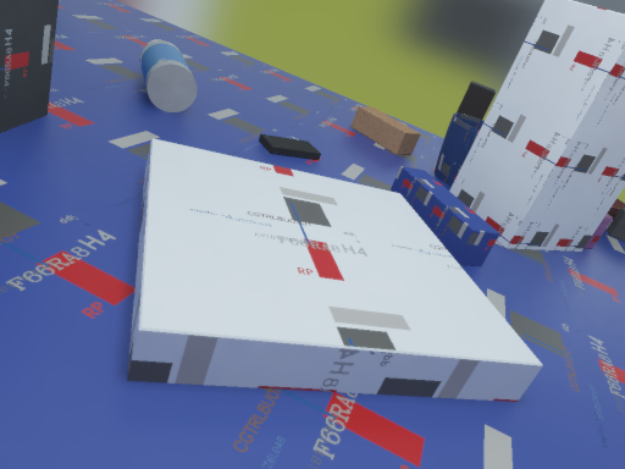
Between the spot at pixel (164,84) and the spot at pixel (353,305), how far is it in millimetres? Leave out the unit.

333

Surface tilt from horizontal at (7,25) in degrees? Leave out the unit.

90

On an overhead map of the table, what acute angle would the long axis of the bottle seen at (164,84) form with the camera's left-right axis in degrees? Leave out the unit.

69

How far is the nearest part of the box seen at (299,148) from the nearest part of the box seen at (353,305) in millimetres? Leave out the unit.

101

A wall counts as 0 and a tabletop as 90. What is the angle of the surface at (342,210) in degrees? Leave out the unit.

90

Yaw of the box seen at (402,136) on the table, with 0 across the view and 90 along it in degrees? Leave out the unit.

47

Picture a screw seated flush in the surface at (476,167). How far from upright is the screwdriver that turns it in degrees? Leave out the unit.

90

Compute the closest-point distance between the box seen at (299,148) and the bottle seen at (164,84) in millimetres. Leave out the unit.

72

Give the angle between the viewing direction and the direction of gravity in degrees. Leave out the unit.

64

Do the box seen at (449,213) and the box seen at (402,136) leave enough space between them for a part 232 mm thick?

Nope

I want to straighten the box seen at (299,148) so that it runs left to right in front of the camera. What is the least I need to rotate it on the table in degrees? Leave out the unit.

28

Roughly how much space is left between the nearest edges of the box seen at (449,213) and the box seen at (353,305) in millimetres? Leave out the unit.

32

